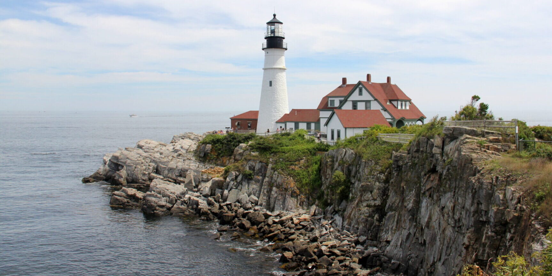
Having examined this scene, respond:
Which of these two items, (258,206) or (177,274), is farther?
(258,206)

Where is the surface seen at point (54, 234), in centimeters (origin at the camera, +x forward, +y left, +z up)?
(2975, 1451, -629)

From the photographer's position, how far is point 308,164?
3662 centimetres

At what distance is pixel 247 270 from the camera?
24016 mm

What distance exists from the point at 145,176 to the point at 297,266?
82.8 ft

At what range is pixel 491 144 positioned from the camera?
1992cm

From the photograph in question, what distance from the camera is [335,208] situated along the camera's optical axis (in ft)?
103

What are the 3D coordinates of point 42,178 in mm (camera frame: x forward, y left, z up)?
(49156, 25225, -4354)

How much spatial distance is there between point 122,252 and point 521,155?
21.6 meters

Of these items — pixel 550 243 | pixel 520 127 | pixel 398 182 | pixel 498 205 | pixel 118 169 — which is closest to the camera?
pixel 550 243

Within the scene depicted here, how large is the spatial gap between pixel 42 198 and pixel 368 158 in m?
28.3

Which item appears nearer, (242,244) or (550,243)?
(550,243)

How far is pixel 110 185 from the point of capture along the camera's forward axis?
45094mm

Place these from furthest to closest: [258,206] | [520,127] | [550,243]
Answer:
[258,206] → [520,127] → [550,243]

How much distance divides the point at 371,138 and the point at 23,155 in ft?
188

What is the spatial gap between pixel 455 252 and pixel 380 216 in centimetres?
955

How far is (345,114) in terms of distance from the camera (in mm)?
40625

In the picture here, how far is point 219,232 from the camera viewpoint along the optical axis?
30.3 meters

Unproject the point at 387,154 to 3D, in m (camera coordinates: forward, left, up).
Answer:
(30.03, -7.37, -1.08)

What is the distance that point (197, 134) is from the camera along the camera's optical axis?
207ft

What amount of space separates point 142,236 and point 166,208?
18.2 feet

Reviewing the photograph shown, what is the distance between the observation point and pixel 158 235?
97.7 ft

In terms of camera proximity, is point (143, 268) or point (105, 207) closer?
point (143, 268)
